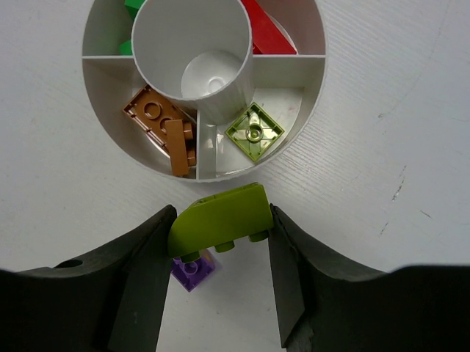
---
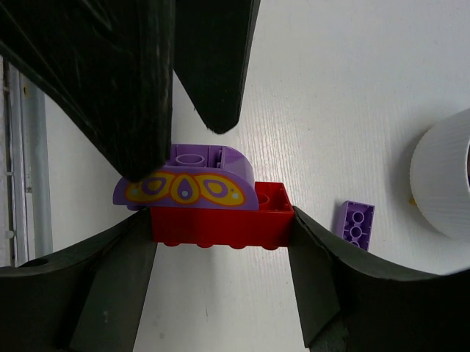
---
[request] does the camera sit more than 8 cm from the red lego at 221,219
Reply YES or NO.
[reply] YES
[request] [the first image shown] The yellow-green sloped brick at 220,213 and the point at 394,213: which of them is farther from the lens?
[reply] point at 394,213
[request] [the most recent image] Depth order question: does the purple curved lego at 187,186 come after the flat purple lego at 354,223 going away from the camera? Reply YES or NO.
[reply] NO
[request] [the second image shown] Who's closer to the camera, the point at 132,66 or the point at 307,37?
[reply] point at 132,66
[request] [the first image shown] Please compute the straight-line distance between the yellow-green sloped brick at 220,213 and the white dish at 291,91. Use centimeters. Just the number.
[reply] 14.6
